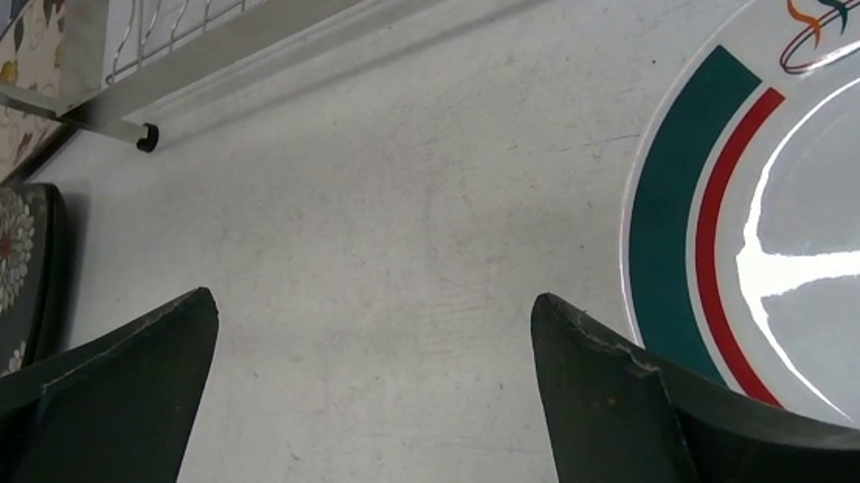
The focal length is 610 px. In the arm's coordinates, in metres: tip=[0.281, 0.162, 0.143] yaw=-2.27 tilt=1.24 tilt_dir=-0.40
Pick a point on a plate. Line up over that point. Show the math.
Plate: at (758, 235)
Spot straight below the gripper: (586, 341)
Error right in the image ≈ 0.066 m
Error up in the image ≈ 0.032 m
Image right, in the arm's axes = (cos(yaw), sin(yaw)) = (cos(-2.27), sin(-2.27)) = (-0.644, -0.765)
Image up, in the arm's axes = (-sin(yaw), cos(yaw)) = (0.765, -0.644)
Move = error right × image right + error up × image up = 0.066 × (-0.644, -0.765) + 0.032 × (0.765, -0.644) = (-0.018, -0.071) m
New position = tip + move = (0.281, 0.162) + (-0.018, -0.071) = (0.263, 0.091) m
Distance to move = √((-0.018)² + (-0.071)²) = 0.073 m
Lined up already (within 0.02 m)? 0.073 ≥ 0.02, so no
